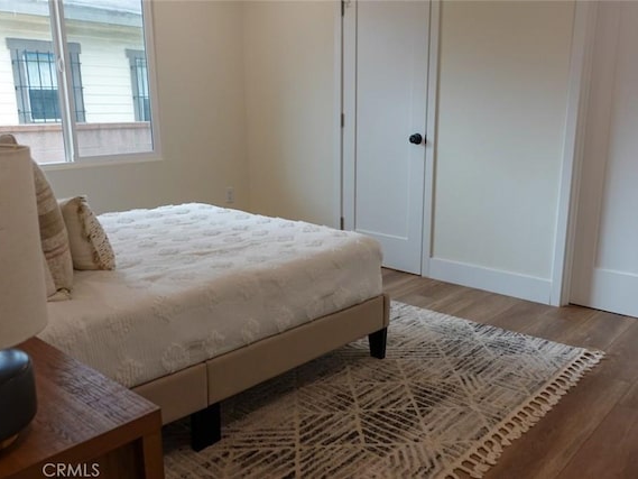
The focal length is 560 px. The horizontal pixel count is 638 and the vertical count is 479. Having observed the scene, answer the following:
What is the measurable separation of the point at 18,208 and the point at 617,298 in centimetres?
331

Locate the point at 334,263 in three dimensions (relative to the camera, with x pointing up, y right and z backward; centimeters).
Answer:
(-10, 7, -234)

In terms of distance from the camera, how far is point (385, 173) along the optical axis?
4.13m

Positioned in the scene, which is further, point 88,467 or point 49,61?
point 49,61

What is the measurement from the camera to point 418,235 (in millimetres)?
4013

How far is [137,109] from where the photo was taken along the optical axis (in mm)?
4358

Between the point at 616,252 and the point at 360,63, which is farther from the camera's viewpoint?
the point at 360,63

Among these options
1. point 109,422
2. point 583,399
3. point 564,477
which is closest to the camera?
point 109,422

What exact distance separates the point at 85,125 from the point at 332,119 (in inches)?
72.4

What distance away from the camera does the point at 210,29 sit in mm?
4636

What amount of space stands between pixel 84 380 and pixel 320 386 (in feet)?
4.63

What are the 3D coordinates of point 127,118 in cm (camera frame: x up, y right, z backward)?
(94, -148, -431)

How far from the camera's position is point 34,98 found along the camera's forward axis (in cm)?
378

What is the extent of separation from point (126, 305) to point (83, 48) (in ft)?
9.69

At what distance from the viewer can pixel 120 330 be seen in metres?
1.67

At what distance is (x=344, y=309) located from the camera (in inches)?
95.1

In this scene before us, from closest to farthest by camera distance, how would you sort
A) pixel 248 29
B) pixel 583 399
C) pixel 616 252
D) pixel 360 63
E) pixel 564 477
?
1. pixel 564 477
2. pixel 583 399
3. pixel 616 252
4. pixel 360 63
5. pixel 248 29

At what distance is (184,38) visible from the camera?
14.7 ft

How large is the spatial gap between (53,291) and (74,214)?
1.16 feet

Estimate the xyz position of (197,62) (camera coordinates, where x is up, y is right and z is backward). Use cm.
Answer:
(146, -100, -460)

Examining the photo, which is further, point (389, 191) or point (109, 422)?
point (389, 191)

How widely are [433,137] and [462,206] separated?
513 mm

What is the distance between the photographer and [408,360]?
267cm
